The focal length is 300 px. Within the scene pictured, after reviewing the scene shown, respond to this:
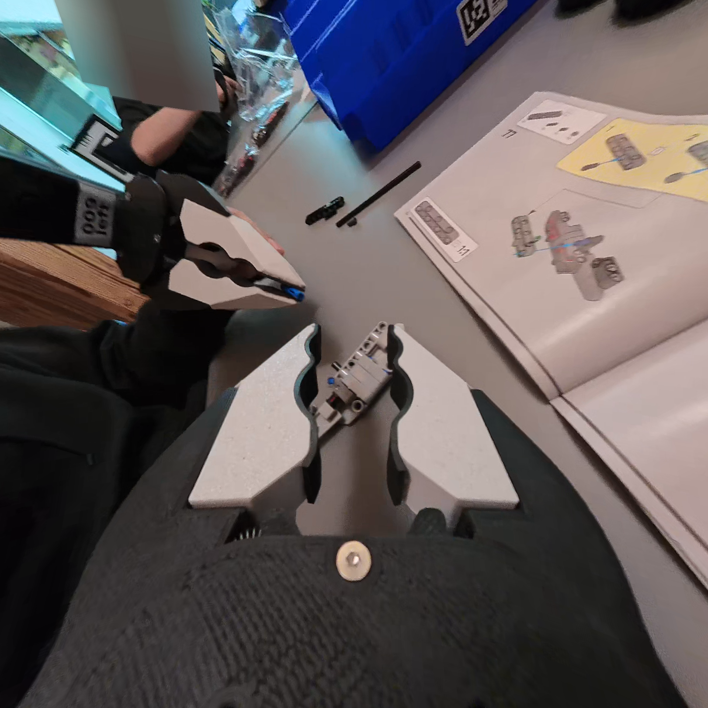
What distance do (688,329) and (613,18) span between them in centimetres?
24.1

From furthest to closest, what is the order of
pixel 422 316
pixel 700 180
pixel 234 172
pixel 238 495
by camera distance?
pixel 234 172 → pixel 422 316 → pixel 700 180 → pixel 238 495

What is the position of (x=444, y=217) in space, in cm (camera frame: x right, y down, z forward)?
(6.6, -9.9, 21.6)

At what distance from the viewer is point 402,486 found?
73 mm

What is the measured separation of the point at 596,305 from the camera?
0.121 m

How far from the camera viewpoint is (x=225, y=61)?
86.5 cm

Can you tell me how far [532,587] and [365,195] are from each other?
32.5 centimetres

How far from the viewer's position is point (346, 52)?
25.1 centimetres

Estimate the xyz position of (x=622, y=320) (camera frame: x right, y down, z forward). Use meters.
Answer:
(0.104, -0.013, 0.116)

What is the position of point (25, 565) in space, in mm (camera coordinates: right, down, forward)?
(-226, 146, 205)

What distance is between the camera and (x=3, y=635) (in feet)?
0.599

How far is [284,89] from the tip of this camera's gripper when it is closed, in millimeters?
872

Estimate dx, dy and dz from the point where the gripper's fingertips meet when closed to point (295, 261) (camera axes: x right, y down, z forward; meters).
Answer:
(-0.065, -0.090, 0.181)

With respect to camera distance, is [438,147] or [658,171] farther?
[438,147]

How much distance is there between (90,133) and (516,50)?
2.031 metres

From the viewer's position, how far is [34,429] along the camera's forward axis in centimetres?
26.2

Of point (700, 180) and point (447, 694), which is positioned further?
point (700, 180)

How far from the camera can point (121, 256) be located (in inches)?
8.78

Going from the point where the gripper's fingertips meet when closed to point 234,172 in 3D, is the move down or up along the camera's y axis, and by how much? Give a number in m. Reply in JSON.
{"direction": "up", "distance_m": 0.395}

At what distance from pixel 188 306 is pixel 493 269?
0.200 meters

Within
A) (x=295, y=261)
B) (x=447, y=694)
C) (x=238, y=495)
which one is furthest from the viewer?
(x=295, y=261)

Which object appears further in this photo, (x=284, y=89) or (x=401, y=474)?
(x=284, y=89)

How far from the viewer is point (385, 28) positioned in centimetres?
24.7

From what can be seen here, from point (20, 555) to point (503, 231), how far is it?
0.386m

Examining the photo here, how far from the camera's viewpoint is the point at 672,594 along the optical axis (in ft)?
0.296

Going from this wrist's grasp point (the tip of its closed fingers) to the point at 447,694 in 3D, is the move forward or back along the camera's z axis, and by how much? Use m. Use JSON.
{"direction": "back", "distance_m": 0.115}

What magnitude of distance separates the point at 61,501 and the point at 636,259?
0.399 meters
